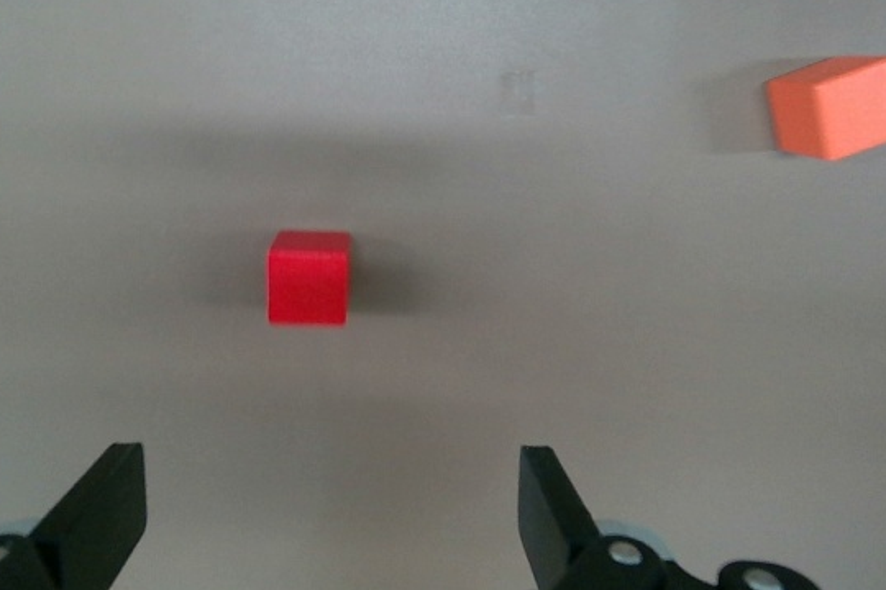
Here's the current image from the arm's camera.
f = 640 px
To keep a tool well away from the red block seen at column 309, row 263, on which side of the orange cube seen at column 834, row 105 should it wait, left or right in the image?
Right.
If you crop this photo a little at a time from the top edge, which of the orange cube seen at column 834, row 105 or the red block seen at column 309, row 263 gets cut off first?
The orange cube.
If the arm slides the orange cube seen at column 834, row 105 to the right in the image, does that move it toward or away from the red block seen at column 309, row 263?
Away from.
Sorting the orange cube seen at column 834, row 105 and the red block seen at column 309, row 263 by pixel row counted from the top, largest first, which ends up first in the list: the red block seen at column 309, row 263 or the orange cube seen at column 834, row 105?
The red block.
